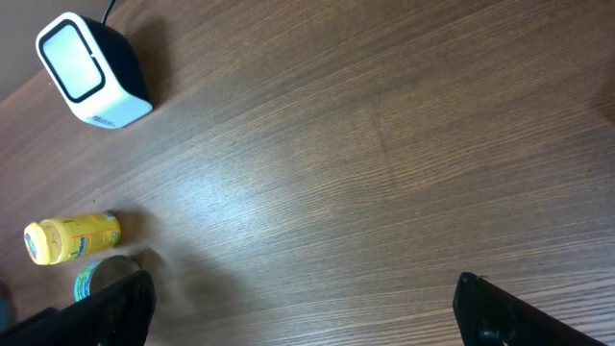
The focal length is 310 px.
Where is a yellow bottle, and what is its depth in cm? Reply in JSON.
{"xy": [64, 238], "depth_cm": 38.3}
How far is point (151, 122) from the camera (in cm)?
43.6
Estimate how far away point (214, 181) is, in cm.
39.9
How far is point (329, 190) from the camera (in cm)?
34.6
